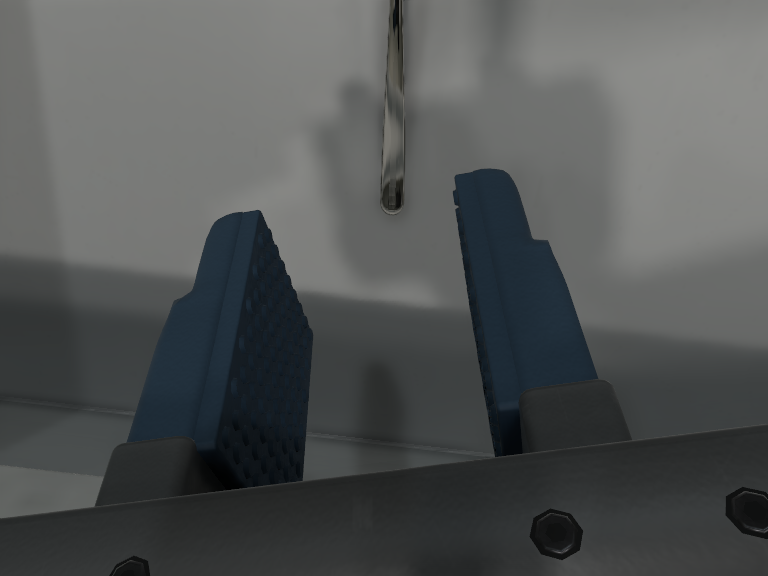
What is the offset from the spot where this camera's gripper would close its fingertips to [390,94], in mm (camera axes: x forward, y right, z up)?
(89, 4, 62)

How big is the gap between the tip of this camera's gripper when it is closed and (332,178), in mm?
120

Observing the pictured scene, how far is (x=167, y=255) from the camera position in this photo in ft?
0.860

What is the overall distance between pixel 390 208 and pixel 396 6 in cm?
7.3

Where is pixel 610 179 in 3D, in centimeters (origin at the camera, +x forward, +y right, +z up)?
(24.0, 8.6, 4.1)

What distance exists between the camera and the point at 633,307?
10.49 inches

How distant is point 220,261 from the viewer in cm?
11.0

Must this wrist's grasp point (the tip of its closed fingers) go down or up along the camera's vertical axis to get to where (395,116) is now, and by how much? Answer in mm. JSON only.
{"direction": "up", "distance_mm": 56}

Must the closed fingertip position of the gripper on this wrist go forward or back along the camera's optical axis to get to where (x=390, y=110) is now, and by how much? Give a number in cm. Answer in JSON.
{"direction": "forward", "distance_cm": 9.3}

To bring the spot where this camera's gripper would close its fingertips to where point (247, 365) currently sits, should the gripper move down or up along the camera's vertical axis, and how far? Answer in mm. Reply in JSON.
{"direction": "down", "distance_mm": 17}

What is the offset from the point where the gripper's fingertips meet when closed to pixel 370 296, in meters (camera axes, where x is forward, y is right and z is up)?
(0.137, -0.004, -0.009)

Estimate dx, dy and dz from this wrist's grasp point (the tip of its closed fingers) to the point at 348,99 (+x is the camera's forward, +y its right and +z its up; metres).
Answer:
(0.098, -0.011, 0.063)

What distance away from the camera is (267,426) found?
10.5 cm

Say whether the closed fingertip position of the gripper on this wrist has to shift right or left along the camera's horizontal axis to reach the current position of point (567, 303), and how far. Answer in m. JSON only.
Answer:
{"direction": "right", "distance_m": 0.027}

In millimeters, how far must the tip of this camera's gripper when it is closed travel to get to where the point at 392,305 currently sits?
139

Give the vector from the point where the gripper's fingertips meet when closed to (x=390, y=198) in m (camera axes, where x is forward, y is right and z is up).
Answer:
(0.113, 0.004, 0.029)

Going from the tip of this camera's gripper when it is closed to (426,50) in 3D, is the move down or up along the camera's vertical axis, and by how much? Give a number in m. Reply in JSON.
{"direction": "up", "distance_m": 0.078}

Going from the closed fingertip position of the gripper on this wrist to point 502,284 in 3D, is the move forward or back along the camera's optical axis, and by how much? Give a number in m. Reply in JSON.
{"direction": "back", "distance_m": 0.039}
